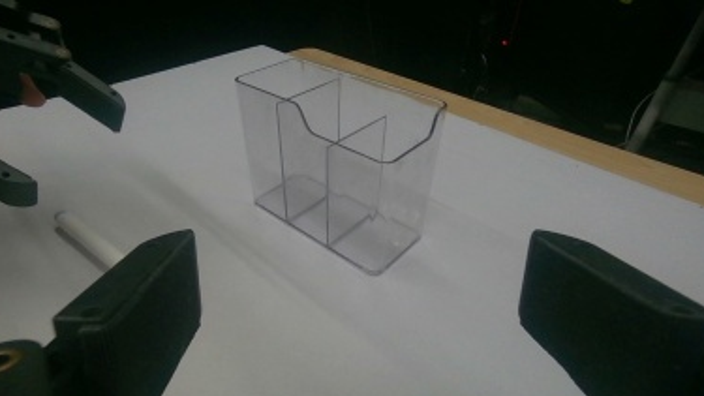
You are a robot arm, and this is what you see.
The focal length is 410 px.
- Does the organizer seen at (327, 167) have a width larger than 7 centimetres? Return a boolean.
- True
- The white stick seen at (72, 229) — depth? A rough figure will do.
- 29 centimetres
- Quick check: how far is the organizer seen at (327, 167) from the white stick seen at (72, 229)? A rough figure will do.
- 19 centimetres
